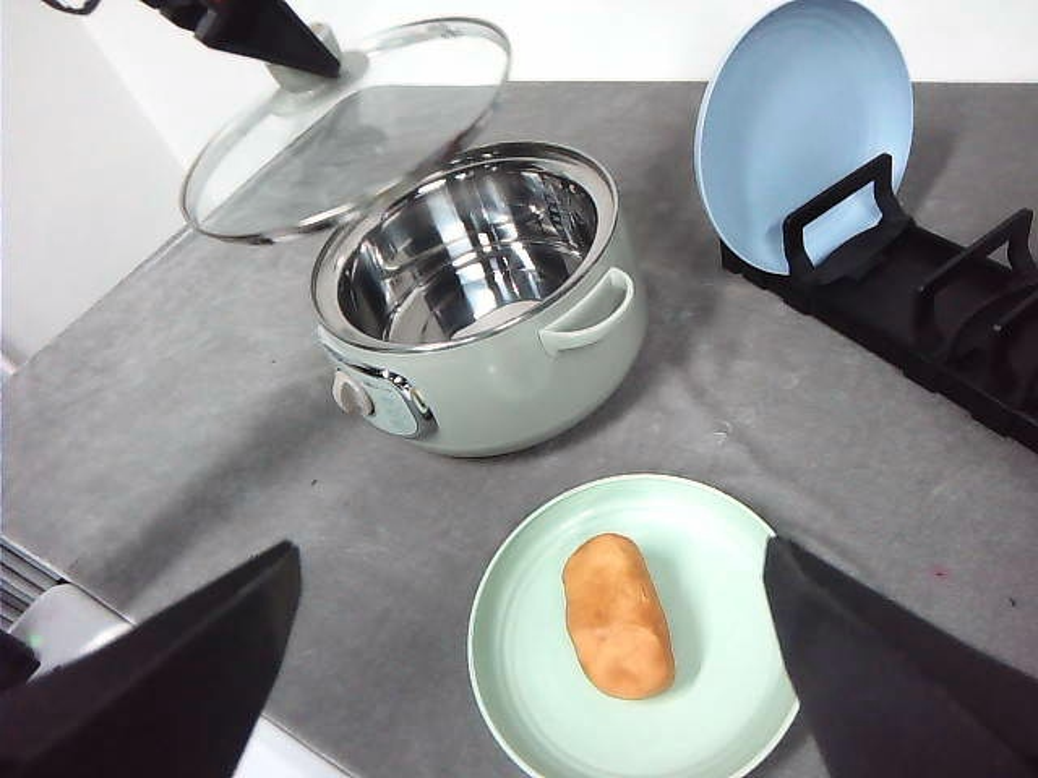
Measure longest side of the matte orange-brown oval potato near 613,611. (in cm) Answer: Approx. 9.0 cm
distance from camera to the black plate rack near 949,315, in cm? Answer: Approx. 52.3 cm
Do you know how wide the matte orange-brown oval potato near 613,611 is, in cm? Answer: Approx. 5.3 cm
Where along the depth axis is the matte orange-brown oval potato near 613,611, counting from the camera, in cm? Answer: Approx. 40.4 cm
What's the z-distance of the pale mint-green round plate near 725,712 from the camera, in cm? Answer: Approx. 40.1 cm
